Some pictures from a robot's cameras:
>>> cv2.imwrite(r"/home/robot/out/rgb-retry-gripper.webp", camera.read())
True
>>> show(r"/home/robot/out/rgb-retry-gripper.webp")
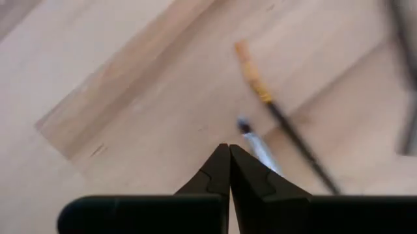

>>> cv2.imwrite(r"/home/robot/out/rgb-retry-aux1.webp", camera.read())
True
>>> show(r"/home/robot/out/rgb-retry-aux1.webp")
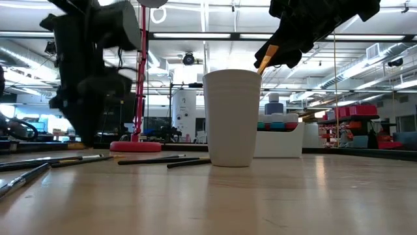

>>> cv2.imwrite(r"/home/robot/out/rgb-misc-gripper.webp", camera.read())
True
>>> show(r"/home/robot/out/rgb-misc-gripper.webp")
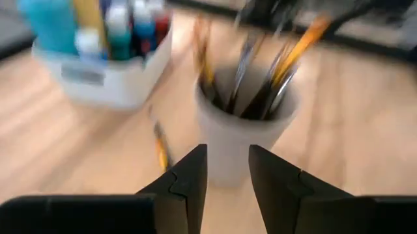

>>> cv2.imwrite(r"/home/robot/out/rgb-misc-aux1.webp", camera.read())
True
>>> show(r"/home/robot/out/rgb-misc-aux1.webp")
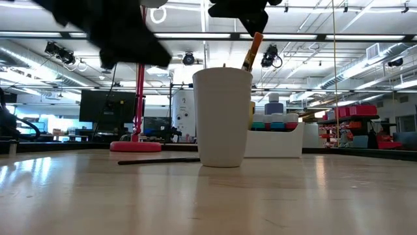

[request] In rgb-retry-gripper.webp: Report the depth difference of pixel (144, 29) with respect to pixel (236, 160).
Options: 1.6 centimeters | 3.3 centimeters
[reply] 3.3 centimeters
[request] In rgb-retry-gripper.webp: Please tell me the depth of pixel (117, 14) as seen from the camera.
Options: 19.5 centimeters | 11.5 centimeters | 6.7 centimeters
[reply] 11.5 centimeters
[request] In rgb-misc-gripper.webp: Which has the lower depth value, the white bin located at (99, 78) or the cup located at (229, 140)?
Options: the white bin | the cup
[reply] the cup
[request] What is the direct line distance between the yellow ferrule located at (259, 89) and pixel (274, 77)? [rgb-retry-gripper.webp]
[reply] 1.1 centimeters
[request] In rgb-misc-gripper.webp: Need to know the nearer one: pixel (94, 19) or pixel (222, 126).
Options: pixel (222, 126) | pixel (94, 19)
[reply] pixel (222, 126)
